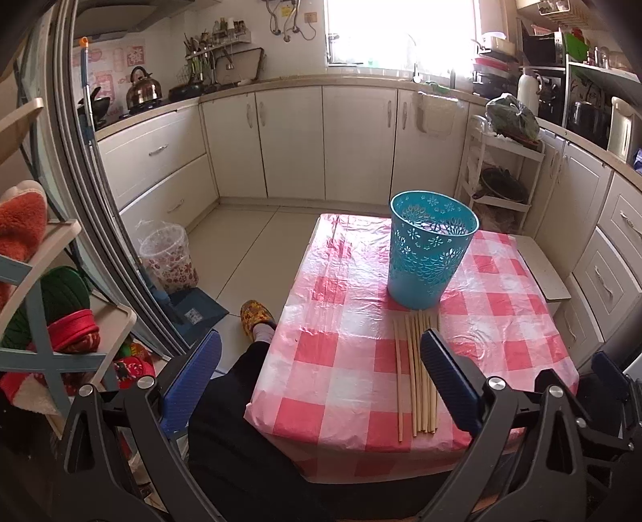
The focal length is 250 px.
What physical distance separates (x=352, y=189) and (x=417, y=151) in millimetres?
425

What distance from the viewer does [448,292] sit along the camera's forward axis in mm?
405

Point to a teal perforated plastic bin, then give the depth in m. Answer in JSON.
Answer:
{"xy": [428, 248], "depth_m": 0.295}

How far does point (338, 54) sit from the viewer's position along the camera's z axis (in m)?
1.268

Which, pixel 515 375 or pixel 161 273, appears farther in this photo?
pixel 161 273

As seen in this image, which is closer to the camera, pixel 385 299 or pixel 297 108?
pixel 385 299

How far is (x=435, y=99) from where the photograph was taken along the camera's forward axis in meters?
0.805

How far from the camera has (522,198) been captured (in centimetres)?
88.0

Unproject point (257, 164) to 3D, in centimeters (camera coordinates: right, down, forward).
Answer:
(-36.6, -57.5, 135.7)

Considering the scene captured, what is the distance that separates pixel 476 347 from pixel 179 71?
90.18 inches

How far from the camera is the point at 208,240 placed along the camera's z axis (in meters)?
1.308

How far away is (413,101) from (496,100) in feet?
1.354

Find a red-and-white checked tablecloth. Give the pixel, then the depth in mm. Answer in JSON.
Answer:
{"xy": [342, 340], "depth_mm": 344}

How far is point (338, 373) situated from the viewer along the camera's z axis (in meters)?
0.304

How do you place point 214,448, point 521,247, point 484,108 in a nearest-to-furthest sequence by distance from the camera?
1. point 214,448
2. point 521,247
3. point 484,108

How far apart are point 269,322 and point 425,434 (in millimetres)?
612

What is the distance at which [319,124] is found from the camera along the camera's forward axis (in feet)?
3.733

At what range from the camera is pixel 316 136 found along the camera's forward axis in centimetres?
118.4

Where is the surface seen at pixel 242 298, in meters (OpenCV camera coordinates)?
(-0.315, 0.155, 0.984)

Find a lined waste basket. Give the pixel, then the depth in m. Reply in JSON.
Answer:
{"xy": [168, 253], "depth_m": 0.834}
